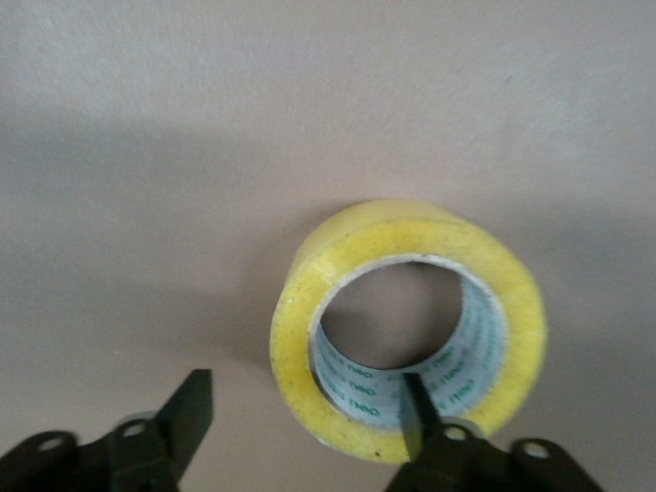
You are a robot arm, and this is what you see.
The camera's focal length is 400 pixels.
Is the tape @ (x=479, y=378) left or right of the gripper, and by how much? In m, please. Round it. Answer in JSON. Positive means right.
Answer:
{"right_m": 0.07}
